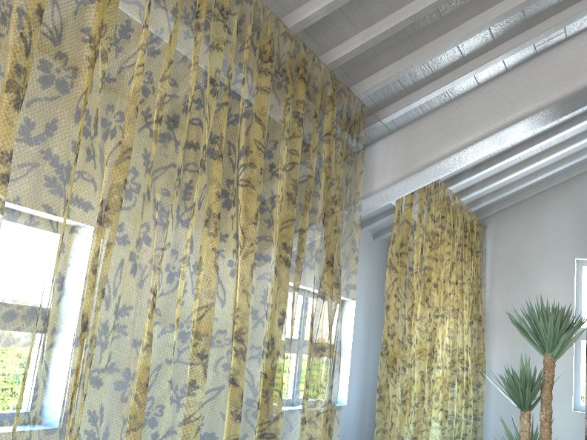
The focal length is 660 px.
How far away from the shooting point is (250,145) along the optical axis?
10683 millimetres

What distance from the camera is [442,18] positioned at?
3.55 metres

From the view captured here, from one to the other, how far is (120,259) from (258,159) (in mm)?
5329

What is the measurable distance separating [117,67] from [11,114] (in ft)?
14.4

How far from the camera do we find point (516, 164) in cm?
589

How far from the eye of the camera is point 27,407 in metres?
5.23

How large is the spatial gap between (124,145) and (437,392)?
30.0 ft

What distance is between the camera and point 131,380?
21.7 ft

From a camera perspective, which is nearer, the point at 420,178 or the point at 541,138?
the point at 420,178

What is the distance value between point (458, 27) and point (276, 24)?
4.41 metres

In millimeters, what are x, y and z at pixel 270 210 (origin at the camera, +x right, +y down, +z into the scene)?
(-272, -114, 8003)

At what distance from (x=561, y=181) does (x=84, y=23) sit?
208 inches

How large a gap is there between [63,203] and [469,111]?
385 centimetres

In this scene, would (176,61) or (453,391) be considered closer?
(176,61)

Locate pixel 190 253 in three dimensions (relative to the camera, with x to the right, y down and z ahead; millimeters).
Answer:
(-1026, 334, 6600)

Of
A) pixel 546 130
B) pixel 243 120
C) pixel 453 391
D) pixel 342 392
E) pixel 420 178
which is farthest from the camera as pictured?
pixel 453 391

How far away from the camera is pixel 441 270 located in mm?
15743

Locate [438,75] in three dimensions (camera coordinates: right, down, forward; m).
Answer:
(0.91, -0.91, 4.09)

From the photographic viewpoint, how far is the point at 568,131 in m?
5.40

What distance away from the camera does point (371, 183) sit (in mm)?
3981

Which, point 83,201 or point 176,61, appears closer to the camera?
point 83,201

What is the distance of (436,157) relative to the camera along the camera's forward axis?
12.6 feet

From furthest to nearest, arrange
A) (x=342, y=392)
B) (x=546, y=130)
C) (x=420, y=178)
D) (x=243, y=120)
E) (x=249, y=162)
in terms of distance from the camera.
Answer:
(x=249, y=162)
(x=342, y=392)
(x=243, y=120)
(x=546, y=130)
(x=420, y=178)
